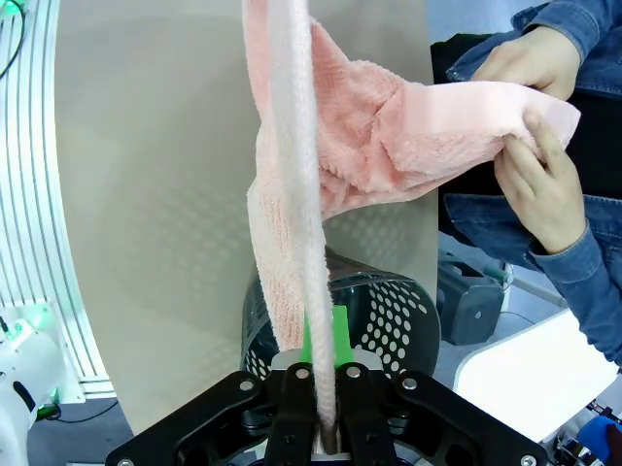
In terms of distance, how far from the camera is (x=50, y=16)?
430mm

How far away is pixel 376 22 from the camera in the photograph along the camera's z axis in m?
0.481

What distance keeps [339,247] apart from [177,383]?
35.1cm

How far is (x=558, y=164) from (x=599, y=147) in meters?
0.131

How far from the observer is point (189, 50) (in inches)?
16.42

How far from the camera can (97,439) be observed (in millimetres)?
1502

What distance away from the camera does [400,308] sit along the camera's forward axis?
1.515 feet

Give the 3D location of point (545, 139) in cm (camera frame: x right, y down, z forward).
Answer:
(19.7, -8.4, 24.1)

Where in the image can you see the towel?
[292, 194]

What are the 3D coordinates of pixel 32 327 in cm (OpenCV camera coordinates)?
(-56.2, 17.8, 52.8)

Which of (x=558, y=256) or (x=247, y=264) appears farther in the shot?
(x=247, y=264)

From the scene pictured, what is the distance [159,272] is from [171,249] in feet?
0.130

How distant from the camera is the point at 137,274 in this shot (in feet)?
1.521

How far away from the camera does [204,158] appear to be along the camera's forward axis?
0.459 meters

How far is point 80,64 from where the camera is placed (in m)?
0.373

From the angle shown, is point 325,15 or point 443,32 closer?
point 325,15

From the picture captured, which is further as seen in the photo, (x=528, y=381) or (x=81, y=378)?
(x=528, y=381)

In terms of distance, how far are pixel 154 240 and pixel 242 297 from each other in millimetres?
157
